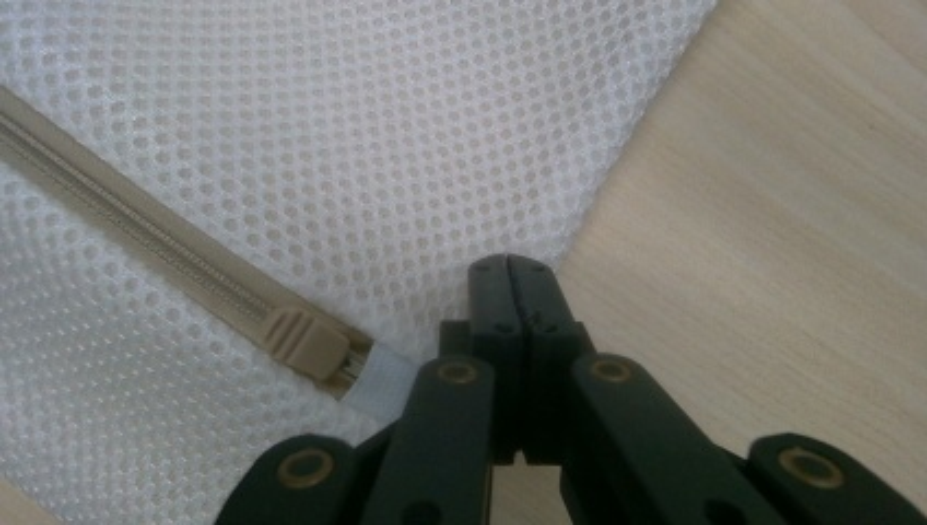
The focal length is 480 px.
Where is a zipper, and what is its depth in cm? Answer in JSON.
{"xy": [311, 342], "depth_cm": 9.6}
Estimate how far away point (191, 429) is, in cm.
9.3
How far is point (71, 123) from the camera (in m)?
0.110
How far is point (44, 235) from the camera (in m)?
0.107
